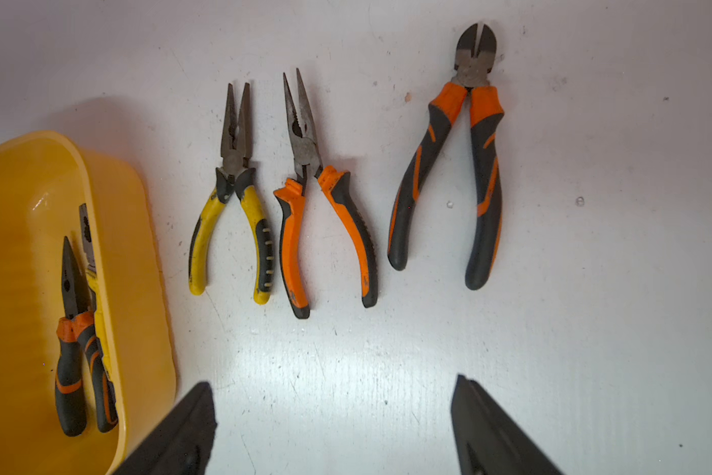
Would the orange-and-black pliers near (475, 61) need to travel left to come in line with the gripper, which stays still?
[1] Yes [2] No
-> [1]
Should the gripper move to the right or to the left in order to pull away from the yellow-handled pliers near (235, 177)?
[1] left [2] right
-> [2]
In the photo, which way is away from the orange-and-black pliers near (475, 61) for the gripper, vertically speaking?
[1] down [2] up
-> [1]
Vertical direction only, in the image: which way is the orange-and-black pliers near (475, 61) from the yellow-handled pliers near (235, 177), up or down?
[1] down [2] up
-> [2]
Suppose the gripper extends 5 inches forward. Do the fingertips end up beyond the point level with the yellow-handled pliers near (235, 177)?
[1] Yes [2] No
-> [2]
